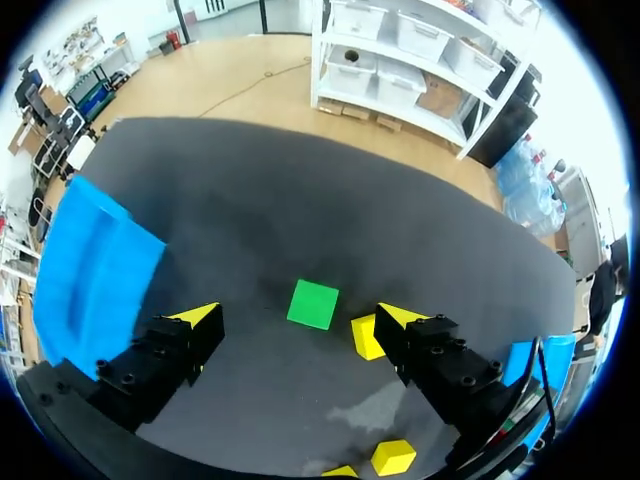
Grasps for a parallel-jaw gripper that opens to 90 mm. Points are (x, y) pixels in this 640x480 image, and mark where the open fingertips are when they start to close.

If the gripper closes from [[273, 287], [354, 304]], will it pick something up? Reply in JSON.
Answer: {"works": true}

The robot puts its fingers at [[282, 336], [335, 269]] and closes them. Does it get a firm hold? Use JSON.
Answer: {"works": true}

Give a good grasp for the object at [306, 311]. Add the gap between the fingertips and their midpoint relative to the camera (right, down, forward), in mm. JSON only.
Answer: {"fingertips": [[279, 295], [343, 313]], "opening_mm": 52, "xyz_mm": [4, 56, 157]}

